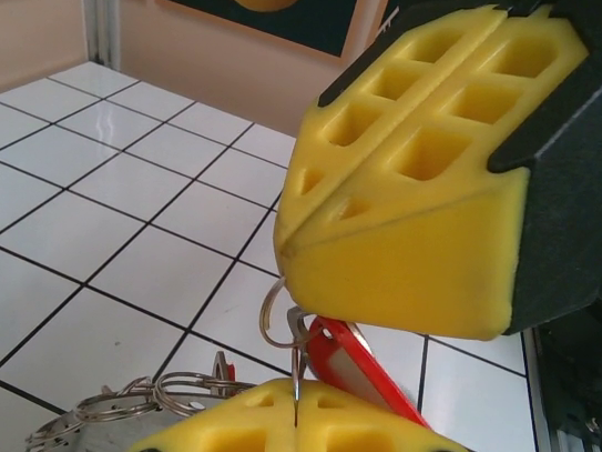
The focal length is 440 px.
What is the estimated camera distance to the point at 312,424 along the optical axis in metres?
0.071

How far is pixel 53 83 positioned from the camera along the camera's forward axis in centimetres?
62.7

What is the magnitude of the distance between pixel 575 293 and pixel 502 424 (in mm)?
334

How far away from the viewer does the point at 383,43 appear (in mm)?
98

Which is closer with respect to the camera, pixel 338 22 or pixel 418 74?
pixel 418 74

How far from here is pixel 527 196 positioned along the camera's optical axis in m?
0.064

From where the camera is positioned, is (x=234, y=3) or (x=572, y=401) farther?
(x=234, y=3)

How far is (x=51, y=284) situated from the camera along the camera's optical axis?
360 mm

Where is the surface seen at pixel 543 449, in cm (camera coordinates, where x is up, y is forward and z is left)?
(-18.2, 35.3, -19.8)

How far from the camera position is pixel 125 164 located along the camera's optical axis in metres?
0.517

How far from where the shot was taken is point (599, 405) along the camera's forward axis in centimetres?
38.5

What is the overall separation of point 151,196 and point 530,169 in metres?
0.467

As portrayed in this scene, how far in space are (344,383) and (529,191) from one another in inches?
1.91

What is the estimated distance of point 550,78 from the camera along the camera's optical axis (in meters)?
0.070

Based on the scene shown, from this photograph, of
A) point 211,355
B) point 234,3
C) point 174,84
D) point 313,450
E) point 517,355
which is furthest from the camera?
point 174,84

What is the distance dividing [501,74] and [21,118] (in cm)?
61.2

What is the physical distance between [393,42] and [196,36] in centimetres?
70.6

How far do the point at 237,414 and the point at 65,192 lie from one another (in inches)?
17.78

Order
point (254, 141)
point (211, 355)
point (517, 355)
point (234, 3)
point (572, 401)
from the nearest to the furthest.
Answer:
point (211, 355) < point (572, 401) < point (517, 355) < point (254, 141) < point (234, 3)

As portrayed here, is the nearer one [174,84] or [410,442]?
[410,442]

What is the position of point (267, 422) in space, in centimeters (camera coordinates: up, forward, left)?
(-3.3, 7.2, 0.6)

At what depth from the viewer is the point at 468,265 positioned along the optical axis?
0.069 m

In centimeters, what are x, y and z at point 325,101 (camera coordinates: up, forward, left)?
(2.6, 9.4, -0.5)
